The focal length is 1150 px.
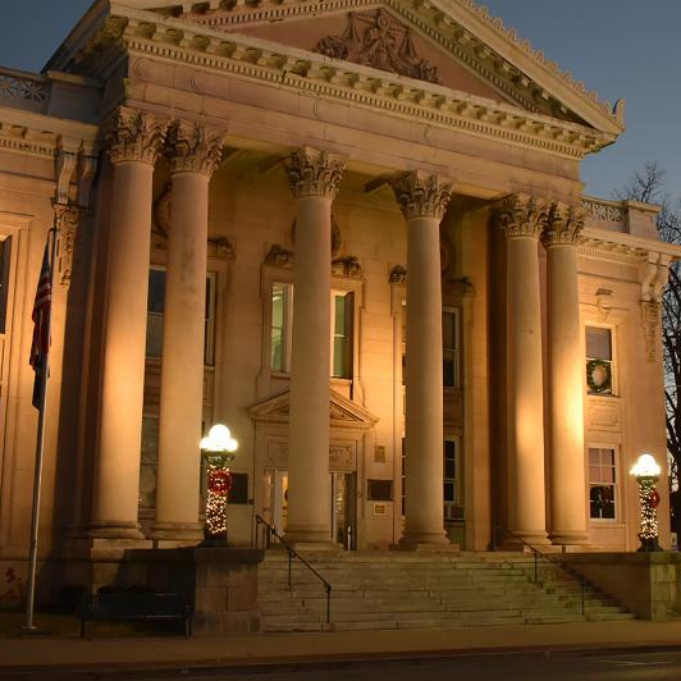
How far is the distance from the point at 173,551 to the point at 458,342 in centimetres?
1582

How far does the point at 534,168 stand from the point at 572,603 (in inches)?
539

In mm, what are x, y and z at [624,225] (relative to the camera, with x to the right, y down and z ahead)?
(10447, -4222, 42135)

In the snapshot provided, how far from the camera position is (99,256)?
99.4 ft

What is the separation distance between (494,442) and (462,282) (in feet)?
17.7

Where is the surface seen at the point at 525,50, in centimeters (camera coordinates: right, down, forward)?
(563, -882, 3481)

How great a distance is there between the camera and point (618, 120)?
36652mm

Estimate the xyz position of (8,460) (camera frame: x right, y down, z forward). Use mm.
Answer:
(-8383, 3021, 29298)

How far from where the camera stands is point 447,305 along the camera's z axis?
38.2 metres

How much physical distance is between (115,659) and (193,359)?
11.6 meters

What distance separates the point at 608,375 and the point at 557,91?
10.8 metres

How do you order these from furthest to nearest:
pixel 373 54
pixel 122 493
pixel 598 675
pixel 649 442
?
1. pixel 649 442
2. pixel 373 54
3. pixel 122 493
4. pixel 598 675

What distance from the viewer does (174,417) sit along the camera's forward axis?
28.5 meters

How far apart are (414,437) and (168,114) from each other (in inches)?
431

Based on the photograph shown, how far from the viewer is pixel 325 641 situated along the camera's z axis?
2221 cm

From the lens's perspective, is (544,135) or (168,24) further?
(544,135)

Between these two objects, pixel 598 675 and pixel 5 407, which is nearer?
pixel 598 675

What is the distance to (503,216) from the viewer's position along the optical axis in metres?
35.6

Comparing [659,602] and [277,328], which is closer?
[659,602]

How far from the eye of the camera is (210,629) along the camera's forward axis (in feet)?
76.5

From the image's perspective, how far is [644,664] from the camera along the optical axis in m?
19.1

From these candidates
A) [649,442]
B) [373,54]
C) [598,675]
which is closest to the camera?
[598,675]

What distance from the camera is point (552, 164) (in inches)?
1428
